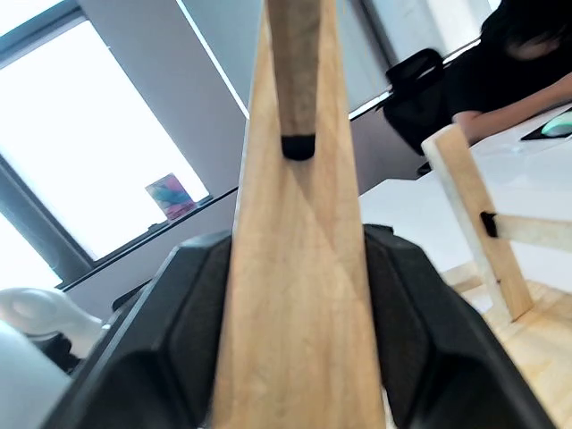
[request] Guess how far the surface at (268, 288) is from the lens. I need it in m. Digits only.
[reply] 0.076
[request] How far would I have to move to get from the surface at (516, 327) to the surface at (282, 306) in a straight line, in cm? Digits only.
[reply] 32.5
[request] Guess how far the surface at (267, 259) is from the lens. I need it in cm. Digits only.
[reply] 8.0
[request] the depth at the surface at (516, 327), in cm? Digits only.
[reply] 28.1
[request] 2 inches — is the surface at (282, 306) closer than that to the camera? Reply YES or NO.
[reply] NO
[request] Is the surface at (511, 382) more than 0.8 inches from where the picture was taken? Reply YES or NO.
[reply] YES
